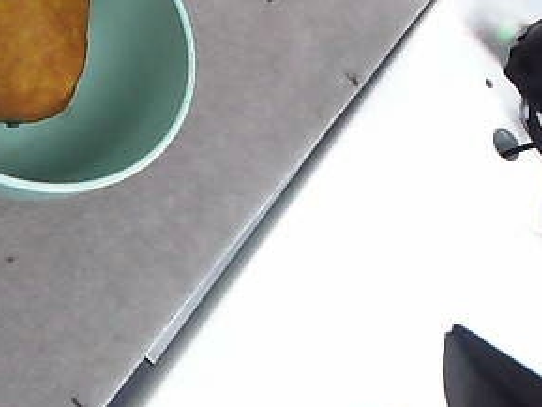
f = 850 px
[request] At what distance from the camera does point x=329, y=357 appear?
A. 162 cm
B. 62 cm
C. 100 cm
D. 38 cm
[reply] D.
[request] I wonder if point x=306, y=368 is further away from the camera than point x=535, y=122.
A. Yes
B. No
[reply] B.
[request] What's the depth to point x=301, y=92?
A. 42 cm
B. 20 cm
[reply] A.
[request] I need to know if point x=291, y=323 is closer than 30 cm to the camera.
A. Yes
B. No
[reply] B.
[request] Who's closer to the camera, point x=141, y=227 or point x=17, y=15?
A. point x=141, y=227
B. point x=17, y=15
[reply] B.
